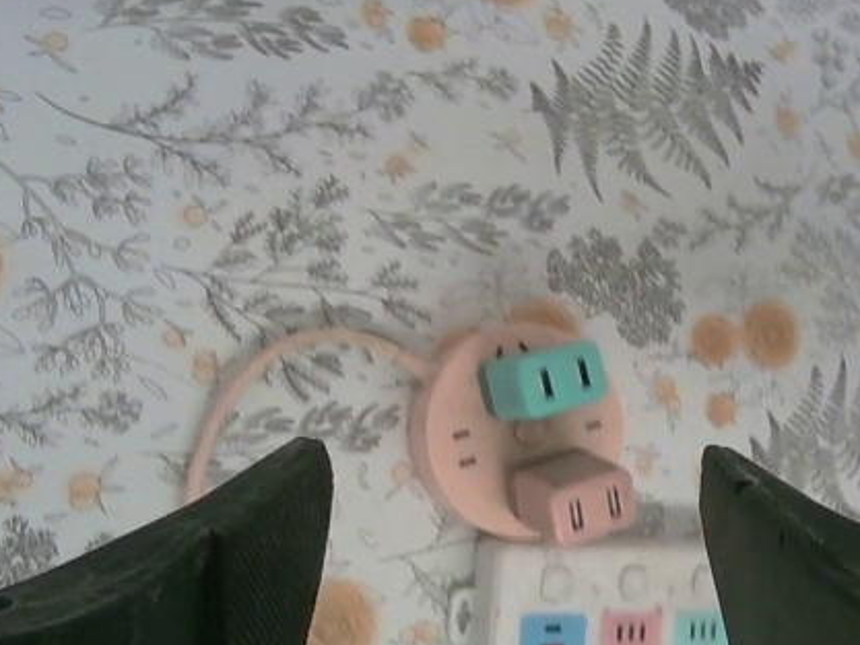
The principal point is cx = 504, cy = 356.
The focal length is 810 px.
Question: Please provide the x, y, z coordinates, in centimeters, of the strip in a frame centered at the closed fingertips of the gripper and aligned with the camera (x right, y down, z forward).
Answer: (2.7, 8.8, 23.0)

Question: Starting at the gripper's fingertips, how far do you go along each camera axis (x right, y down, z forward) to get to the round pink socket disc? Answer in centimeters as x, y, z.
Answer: (-2.1, 2.3, 21.6)

